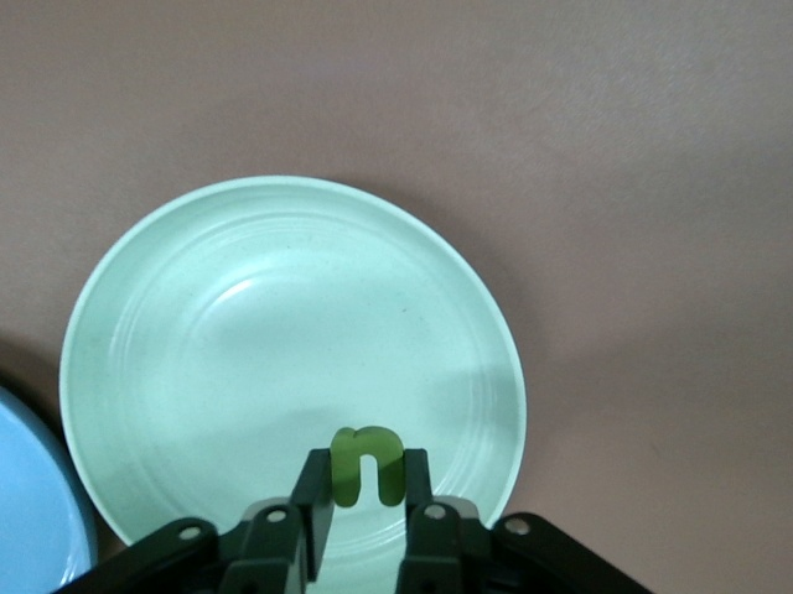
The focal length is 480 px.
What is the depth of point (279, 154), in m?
0.211
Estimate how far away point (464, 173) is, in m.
0.208
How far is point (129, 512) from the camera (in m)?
0.221
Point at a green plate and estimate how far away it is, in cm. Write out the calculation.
Location: (270, 314)
Edge pixels: (61, 367), (512, 341)
Span in pixels = sqrt((512 - 61)^2 + (367 - 341)^2) = 452 px
Actual span: about 19.1 cm
Depth = focal length * actual span / span in pixels = 480 * 19.1 / 452 = 20.3 cm
